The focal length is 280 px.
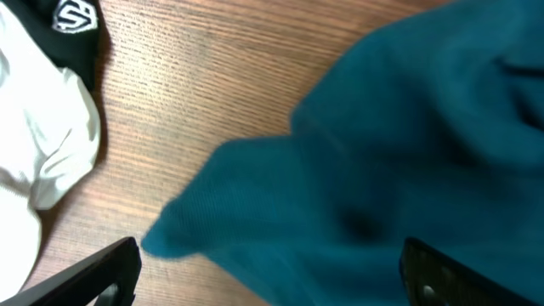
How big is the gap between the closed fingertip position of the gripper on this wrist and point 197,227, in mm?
53

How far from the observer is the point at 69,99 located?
0.116 meters

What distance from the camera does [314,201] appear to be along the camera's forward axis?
0.454ft

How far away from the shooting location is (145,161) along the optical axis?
0.133m

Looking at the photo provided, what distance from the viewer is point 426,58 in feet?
0.408

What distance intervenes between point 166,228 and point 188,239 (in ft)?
0.040

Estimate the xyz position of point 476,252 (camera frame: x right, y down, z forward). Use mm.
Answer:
(109, 53, 146)

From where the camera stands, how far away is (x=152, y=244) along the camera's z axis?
137 mm

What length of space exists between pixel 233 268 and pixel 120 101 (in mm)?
99

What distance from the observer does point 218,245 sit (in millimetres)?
137

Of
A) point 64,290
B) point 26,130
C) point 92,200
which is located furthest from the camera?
point 92,200

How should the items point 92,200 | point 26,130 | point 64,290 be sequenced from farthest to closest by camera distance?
point 92,200 → point 26,130 → point 64,290

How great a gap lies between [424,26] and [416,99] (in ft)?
0.105

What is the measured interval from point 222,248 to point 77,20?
120 millimetres

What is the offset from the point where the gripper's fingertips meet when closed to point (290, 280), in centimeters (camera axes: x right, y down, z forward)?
(1.0, 3.3, 4.9)

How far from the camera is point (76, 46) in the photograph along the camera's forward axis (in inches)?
4.49

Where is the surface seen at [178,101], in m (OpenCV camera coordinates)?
(-0.044, -0.025, 0.130)

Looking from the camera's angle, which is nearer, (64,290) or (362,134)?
(64,290)

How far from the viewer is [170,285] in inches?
5.68

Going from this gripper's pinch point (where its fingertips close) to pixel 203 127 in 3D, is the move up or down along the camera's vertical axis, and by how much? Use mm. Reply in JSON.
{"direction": "up", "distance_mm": 46}

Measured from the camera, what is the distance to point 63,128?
4.68 inches

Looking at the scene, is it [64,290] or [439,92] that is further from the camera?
[439,92]

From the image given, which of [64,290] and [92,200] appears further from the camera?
[92,200]

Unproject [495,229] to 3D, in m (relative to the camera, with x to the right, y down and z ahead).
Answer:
(0.117, 0.040, 0.143)

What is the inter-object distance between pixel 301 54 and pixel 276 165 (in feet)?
0.175

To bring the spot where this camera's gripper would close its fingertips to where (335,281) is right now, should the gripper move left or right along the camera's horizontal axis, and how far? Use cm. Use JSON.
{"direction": "right", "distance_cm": 3.4}

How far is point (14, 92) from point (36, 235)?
0.217ft
